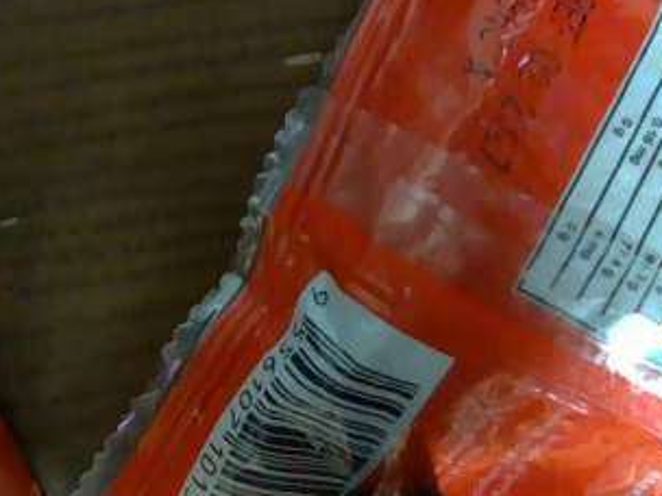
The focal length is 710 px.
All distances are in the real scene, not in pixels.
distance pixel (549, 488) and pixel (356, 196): 1.7 inches
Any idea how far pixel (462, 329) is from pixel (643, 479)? 1.2 inches
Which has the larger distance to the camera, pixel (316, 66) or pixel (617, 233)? pixel (316, 66)
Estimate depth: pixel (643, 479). 3.3 inches
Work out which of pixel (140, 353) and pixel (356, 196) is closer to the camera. pixel (356, 196)
